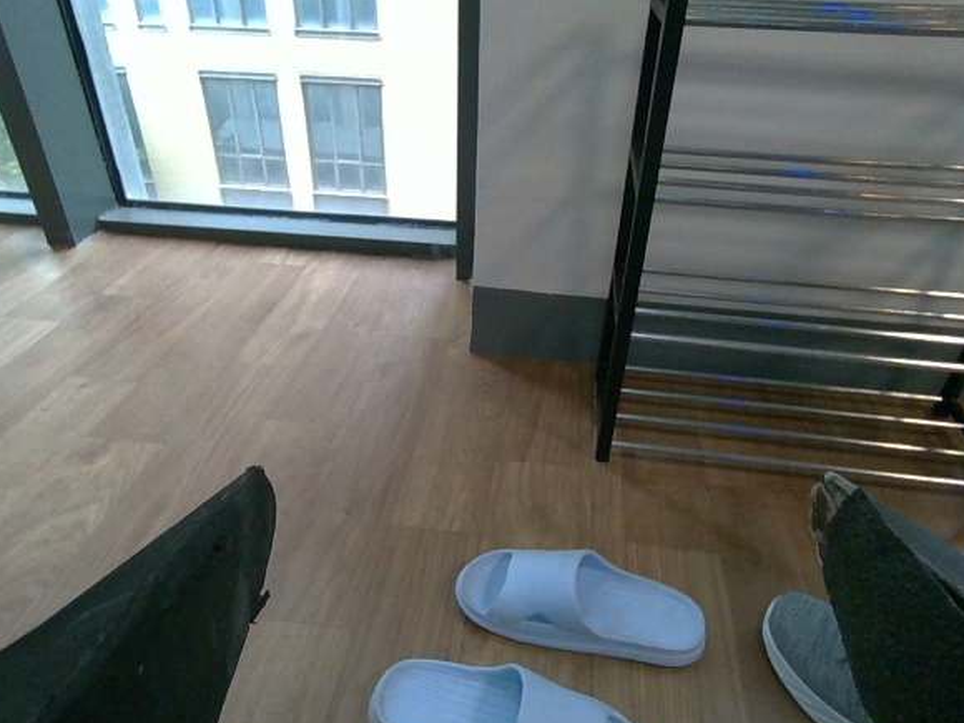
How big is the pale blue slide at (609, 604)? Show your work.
Physical span ≈ 22.3 cm
Edges: (458, 580), (704, 620)
Span in the image = sqrt((704 - 458)^2 + (620 - 580)^2) = 249 px
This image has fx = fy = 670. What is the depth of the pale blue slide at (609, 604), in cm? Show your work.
Depth = focal length * physical span / span in the image = 670 * 22.3 / 249 = 60.0 cm
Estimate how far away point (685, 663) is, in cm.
58.2
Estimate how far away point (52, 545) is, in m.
0.70
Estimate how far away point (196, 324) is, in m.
1.06
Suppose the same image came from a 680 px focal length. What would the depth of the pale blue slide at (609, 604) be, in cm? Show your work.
Depth = focal length * physical span / span in the image = 680 * 22.3 / 249 = 60.9 cm
